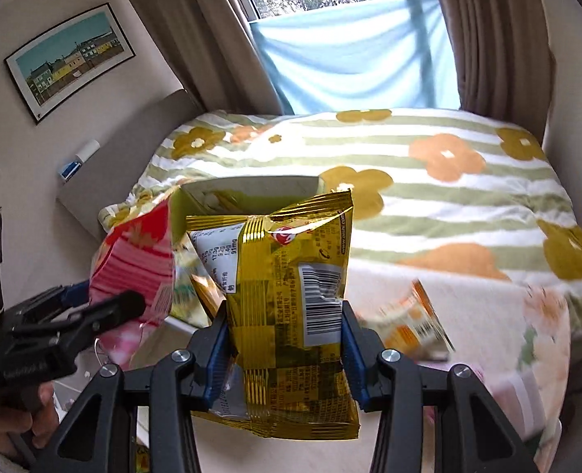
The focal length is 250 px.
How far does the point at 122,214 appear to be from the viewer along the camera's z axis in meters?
0.99

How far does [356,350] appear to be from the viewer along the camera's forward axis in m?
0.08

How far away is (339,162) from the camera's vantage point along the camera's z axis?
34.18 inches

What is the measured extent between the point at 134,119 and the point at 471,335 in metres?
1.66

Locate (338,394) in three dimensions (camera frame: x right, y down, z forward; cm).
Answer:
(2.2, 7.0, 9.5)

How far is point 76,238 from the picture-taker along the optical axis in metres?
0.92

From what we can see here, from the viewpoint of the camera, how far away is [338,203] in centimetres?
12.4

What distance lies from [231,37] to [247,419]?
1.57 meters

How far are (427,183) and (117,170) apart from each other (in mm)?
1410

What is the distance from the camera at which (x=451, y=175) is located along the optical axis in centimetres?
66.9

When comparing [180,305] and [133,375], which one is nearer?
[133,375]

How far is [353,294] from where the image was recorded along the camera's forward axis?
346mm

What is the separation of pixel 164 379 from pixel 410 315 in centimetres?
25.7

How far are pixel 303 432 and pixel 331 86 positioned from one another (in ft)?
5.12

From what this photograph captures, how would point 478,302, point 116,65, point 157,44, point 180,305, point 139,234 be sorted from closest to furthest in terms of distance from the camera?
point 139,234
point 478,302
point 180,305
point 116,65
point 157,44

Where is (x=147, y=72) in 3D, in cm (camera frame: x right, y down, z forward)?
(-90.1, -105.8, 116.1)

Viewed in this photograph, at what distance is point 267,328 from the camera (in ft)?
0.32

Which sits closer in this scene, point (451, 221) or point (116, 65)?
point (451, 221)

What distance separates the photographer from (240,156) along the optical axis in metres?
1.12

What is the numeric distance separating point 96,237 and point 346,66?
1615 millimetres

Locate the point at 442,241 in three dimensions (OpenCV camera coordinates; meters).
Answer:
(0.365, 0.010, 0.530)

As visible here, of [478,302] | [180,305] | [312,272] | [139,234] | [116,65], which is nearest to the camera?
[312,272]

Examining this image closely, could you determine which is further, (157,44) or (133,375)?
(157,44)
